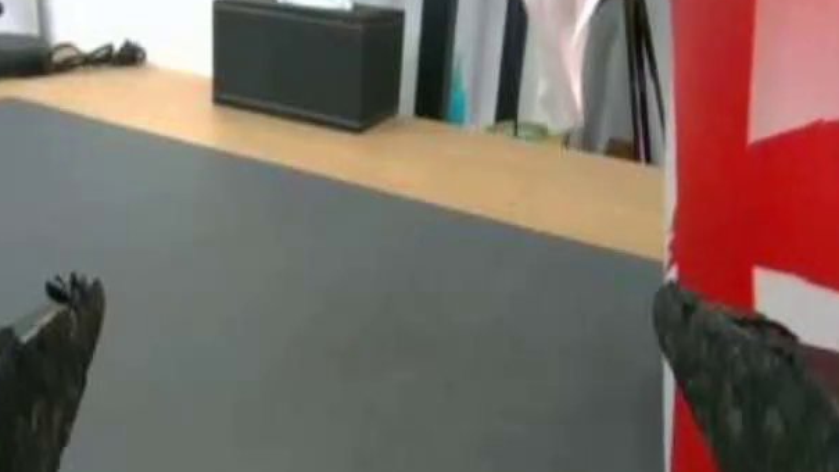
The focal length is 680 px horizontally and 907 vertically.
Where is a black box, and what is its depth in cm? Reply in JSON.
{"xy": [319, 64], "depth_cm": 75.3}
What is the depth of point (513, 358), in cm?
38.8
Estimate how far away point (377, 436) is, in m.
0.33
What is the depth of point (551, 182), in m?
0.66
